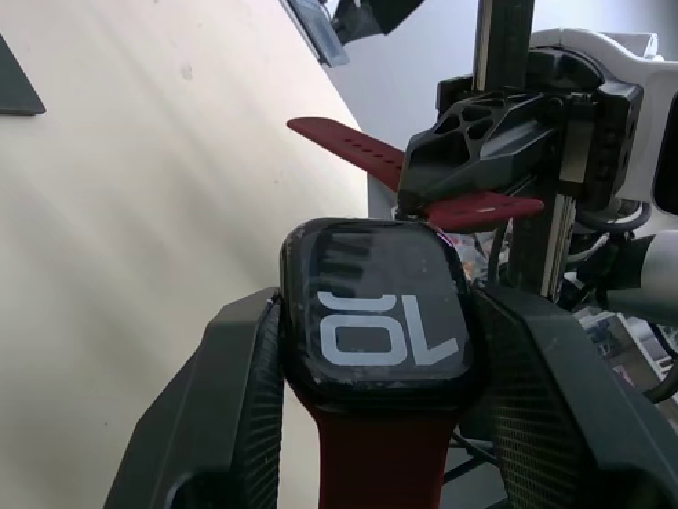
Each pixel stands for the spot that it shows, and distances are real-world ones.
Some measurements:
What is the direct line distance between the point at column 327, row 475 and the point at column 420, row 359?
roughly 2.5 cm
Could you estimate how far the point at column 420, row 359 is from the camera?
roughly 8.7 cm
What depth does the camera see the point at column 219, row 170 at?
roughly 24.5 cm
Tell me the distance from the camera to the point at column 517, row 317.
roughly 8.1 cm
Estimate how far the point at column 219, row 170 lies from the point at column 210, row 261 in the physical scene.
roughly 5.9 cm
which one closer to camera, the point at column 210, row 261 or the point at column 53, row 137?
the point at column 53, row 137
Say the depth of the point at column 364, row 429.
roughly 8.7 cm
Depth of the point at column 327, row 475 from the viewer?
roughly 9.0 cm
